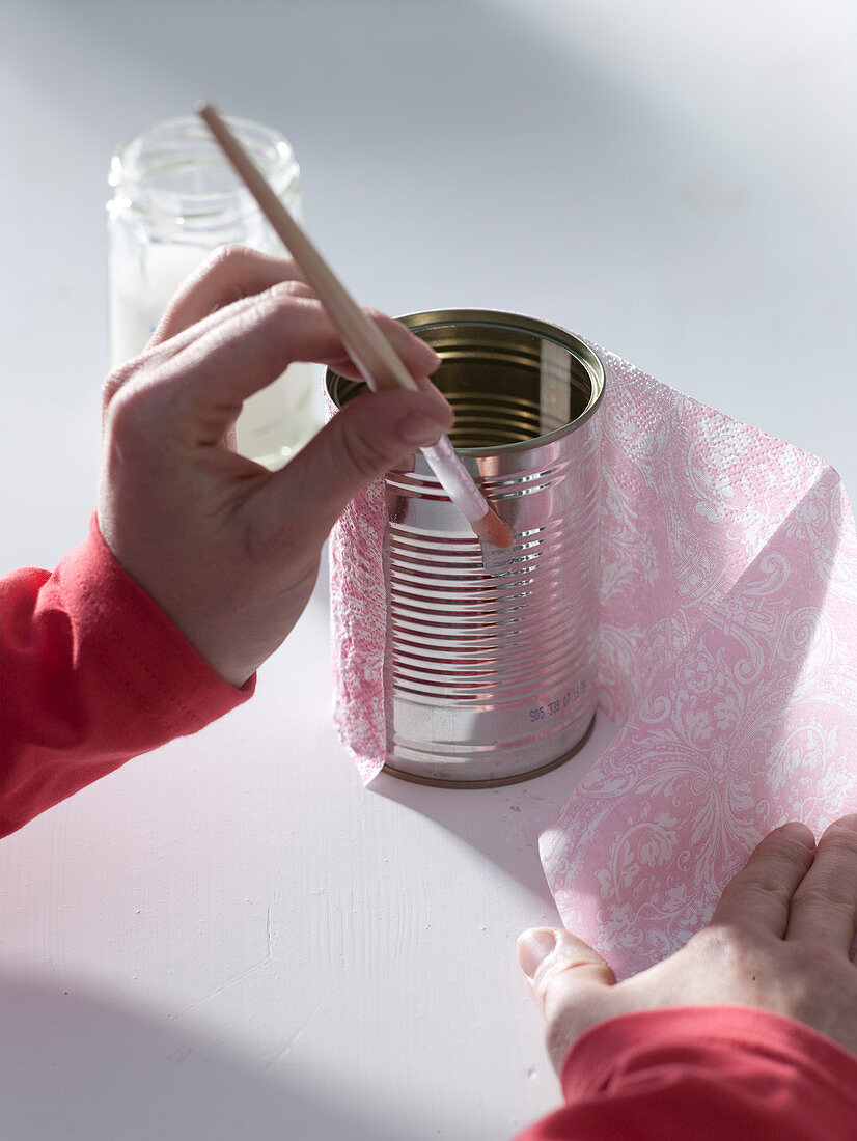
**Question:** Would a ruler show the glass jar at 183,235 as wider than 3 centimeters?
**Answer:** yes

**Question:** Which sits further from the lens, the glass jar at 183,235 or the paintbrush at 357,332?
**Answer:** the glass jar

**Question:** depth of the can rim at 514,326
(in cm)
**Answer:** 60.0 centimeters

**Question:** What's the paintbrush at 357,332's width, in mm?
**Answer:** 8 millimeters

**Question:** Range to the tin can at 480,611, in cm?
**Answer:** 56.5 centimeters

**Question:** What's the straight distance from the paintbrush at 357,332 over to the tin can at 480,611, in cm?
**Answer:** 11.2 centimeters

